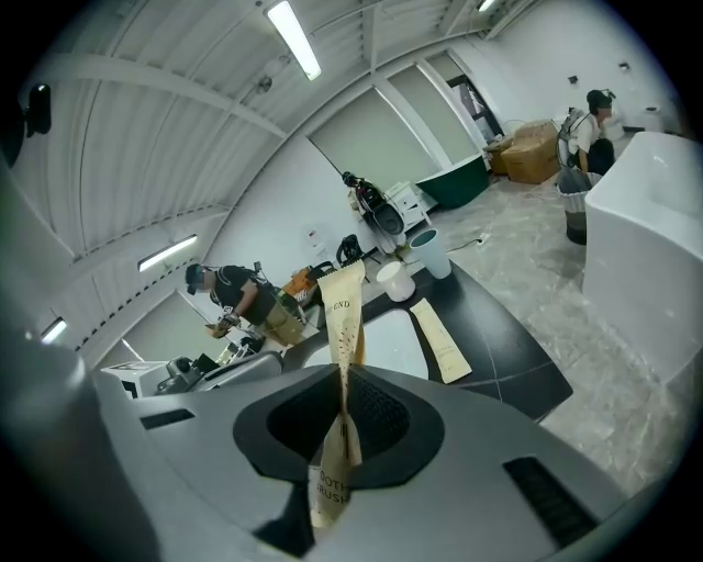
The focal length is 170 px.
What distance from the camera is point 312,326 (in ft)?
8.704

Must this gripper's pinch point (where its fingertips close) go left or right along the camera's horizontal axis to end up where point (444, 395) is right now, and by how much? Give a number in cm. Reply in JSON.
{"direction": "right", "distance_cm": 5.3}

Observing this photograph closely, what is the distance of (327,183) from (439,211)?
81.34 inches

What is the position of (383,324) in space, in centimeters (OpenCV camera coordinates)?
(10.0, 12.4, 46.6)

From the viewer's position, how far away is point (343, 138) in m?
2.411

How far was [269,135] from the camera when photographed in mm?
2043

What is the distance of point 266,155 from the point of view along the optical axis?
2.339m

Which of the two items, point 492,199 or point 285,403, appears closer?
point 285,403

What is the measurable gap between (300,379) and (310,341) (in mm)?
651

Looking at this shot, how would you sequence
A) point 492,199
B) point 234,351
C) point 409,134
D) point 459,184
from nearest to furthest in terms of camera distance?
point 492,199
point 459,184
point 409,134
point 234,351

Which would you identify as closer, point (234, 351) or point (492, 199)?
point (492, 199)

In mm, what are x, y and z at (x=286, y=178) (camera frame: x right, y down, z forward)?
(-1169, -1914, 2674)

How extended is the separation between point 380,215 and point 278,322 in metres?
1.804

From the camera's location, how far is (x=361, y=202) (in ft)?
6.964

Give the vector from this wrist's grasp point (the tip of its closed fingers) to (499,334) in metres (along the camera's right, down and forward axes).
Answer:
(0.264, 0.038, 0.114)

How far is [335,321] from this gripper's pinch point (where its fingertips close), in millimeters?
27

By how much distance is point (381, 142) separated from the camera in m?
2.403

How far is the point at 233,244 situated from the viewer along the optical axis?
327.1 centimetres

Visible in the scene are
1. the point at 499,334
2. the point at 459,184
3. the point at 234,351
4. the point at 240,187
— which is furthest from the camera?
the point at 234,351

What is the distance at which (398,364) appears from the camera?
33.3cm

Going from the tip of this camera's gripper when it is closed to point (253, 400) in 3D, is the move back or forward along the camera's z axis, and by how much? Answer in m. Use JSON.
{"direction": "back", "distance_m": 0.047}

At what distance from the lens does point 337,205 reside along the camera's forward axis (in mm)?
2877

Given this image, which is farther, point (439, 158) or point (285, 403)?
point (439, 158)

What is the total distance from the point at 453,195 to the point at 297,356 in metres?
2.873

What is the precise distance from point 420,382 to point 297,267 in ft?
11.767

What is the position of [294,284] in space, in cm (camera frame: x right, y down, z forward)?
(-115.2, 6.8, 341.1)

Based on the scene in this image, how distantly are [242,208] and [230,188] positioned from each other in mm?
487
